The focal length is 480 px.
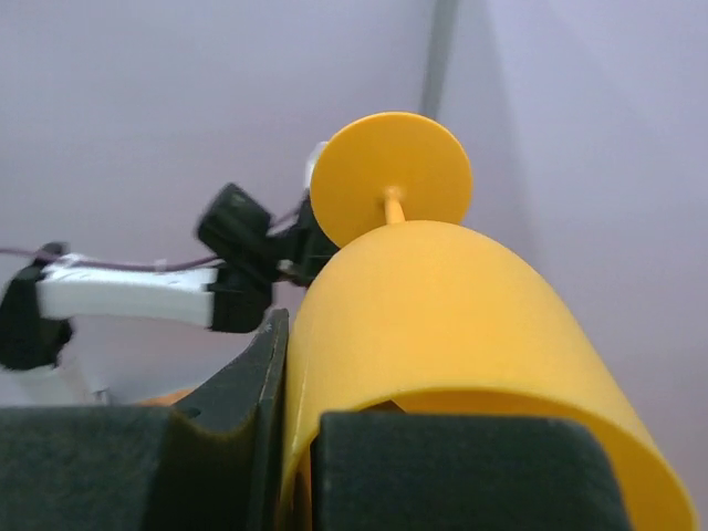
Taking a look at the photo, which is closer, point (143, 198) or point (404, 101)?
point (143, 198)

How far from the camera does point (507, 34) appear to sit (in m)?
0.82

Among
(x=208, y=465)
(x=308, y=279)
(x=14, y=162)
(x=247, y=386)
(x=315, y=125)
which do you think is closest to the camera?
(x=208, y=465)

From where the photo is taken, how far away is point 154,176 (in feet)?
2.67

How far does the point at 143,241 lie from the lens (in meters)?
0.85

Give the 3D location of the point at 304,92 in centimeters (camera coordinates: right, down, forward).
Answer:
(-9.5, -32.9, 89.6)

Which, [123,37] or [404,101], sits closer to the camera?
[123,37]

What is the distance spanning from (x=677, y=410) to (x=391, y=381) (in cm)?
82.8

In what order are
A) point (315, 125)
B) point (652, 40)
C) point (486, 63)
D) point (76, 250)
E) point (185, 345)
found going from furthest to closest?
point (185, 345) > point (315, 125) > point (486, 63) > point (76, 250) > point (652, 40)

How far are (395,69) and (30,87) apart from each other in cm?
65.8

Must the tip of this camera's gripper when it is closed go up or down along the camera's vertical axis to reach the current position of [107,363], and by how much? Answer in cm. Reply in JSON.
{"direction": "down", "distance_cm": 17.9}

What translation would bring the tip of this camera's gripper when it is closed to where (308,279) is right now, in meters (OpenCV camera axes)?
(-0.028, -0.006, 0.294)

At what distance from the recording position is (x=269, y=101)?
86.7 cm

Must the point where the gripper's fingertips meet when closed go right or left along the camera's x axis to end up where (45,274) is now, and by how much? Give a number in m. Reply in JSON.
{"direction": "left", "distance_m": 0.311}

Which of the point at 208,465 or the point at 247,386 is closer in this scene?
the point at 208,465

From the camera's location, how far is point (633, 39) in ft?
2.17

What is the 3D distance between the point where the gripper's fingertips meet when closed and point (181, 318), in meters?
0.41

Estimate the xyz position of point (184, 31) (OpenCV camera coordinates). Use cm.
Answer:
(-27.5, -37.8, 74.5)

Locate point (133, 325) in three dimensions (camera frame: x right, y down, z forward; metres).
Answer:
(-0.440, 0.120, 0.918)

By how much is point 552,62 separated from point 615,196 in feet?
0.76

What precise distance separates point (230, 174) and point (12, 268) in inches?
15.86

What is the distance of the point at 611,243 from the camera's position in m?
0.75

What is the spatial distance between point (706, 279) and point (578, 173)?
23.1cm

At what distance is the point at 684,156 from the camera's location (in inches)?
25.46

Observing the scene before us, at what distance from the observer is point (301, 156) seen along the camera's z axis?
93.8 cm

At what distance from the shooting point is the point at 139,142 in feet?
2.56

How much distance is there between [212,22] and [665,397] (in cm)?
91.8
